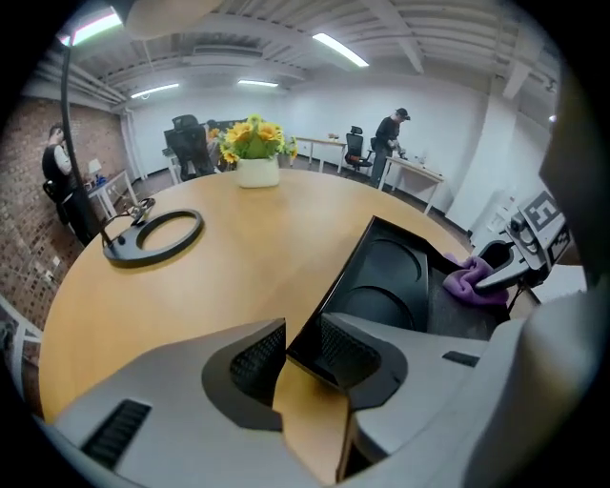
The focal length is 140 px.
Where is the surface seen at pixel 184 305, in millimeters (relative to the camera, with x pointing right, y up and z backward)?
(-133, -71, -124)

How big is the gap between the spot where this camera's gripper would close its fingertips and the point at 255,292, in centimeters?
7.5

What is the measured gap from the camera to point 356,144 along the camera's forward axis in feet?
9.245

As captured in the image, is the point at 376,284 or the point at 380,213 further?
the point at 380,213

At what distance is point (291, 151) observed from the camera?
344mm

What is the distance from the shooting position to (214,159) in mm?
1480

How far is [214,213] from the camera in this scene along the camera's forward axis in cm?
25.9

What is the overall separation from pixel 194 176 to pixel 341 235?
1.935 metres

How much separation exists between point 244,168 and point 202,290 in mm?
301

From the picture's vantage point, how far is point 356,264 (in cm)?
16.0

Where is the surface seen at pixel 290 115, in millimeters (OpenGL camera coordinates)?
(-495, 4104, -3808)

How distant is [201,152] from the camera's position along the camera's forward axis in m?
1.263

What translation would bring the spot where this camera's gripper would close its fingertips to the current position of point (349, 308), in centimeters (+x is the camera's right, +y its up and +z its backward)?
(3.7, -1.5, -2.6)

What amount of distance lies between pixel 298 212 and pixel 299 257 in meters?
0.123

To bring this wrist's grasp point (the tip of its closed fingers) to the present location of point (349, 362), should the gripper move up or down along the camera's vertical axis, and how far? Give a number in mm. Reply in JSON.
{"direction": "down", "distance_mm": 24}

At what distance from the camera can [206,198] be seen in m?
0.307

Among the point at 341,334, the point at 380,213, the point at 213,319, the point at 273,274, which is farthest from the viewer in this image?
the point at 380,213

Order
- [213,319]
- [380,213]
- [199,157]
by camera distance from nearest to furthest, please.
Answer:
1. [213,319]
2. [380,213]
3. [199,157]

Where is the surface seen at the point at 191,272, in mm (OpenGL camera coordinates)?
(-148, -40, -156)

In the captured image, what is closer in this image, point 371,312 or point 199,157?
point 371,312

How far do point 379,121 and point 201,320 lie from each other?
164.06 inches

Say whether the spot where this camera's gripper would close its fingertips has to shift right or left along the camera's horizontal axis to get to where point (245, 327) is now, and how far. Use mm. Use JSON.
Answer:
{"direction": "left", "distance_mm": 47}

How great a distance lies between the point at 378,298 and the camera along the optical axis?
0.143 metres

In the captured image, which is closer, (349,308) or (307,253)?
(349,308)

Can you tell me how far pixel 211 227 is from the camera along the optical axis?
0.226m

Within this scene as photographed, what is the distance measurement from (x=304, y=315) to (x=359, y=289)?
0.215ft

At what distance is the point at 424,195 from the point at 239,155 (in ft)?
11.980
